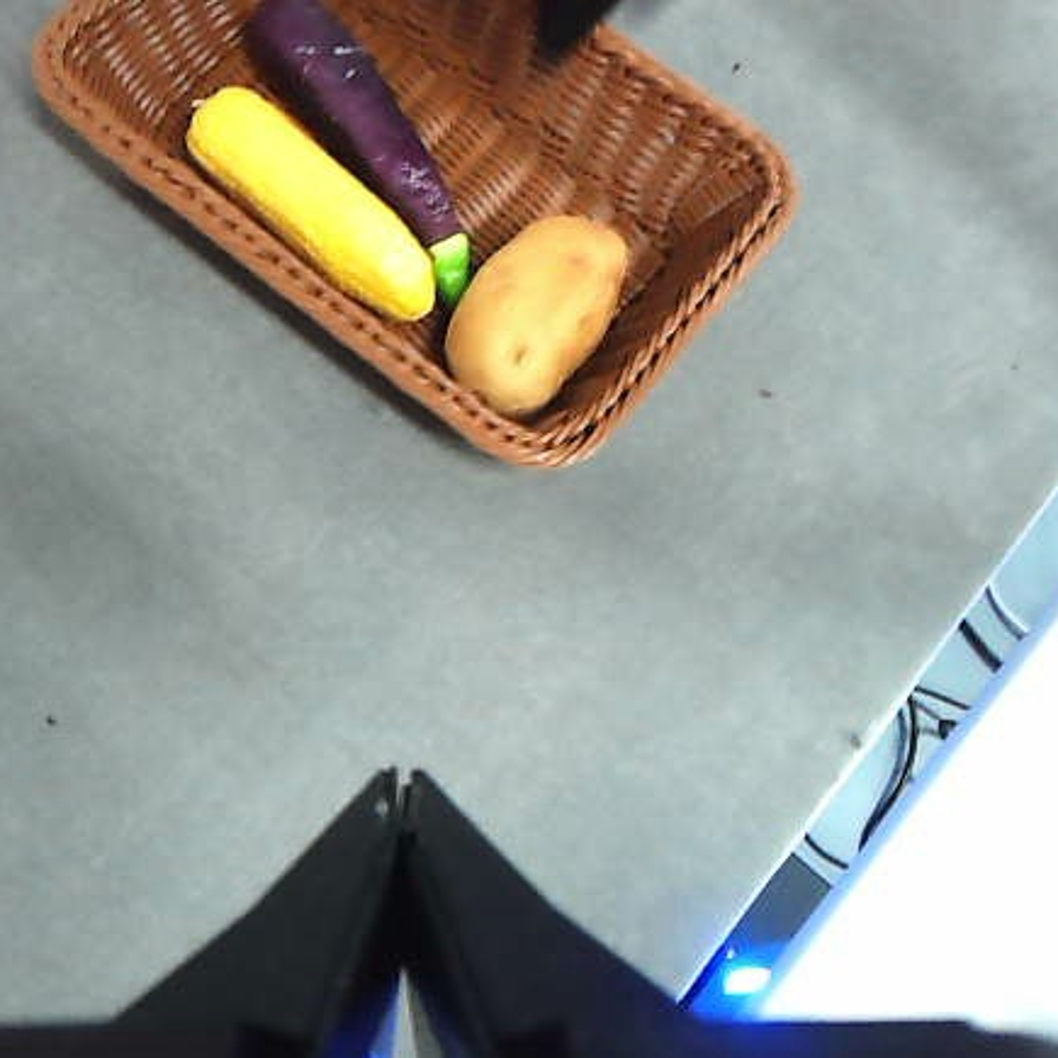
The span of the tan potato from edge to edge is 60 millimetres.
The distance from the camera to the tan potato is 458 millimetres.
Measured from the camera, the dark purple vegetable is 477 millimetres away.
